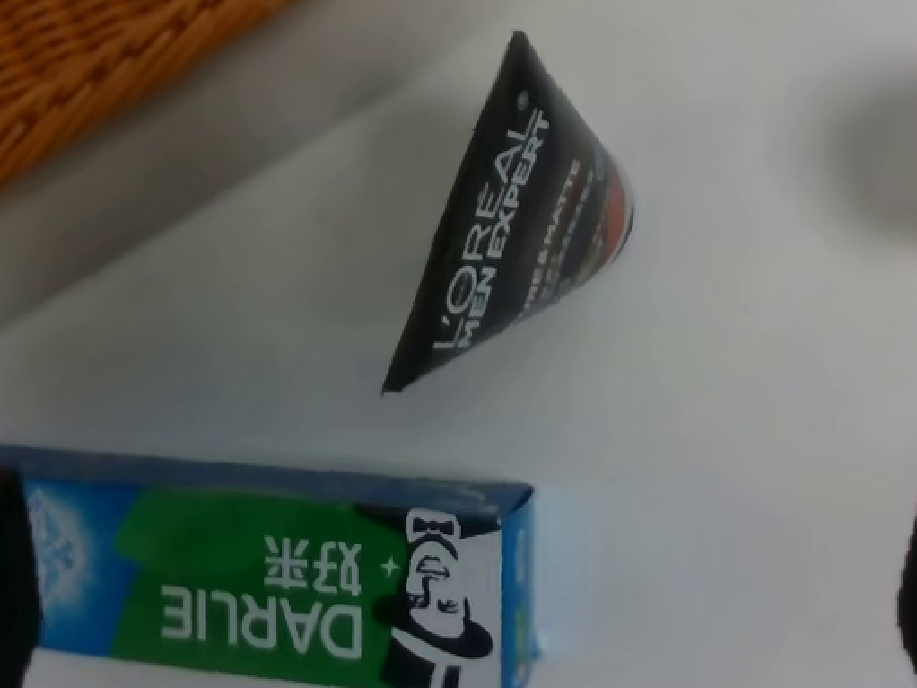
> how far is the tube @ <517, 214> in front of gripper along the direction its pointing
Use metres. Roughly is fine.
~0.13 m
> how far is the box @ <230, 590> in front of gripper along the direction its pointing
Use metres. Roughly is fine.
~0.17 m
> How far across, left or right, is the box @ <230, 590> from the jaws? Use metres. Roughly is fine.
left 0.07 m
> Lateral offset direction of the tube @ <517, 214> relative to the TCP: left or right?
right
> Gripper-frame vertical error to the box @ <230, 590>? Use metres. Roughly is fine.
down 0.14 m
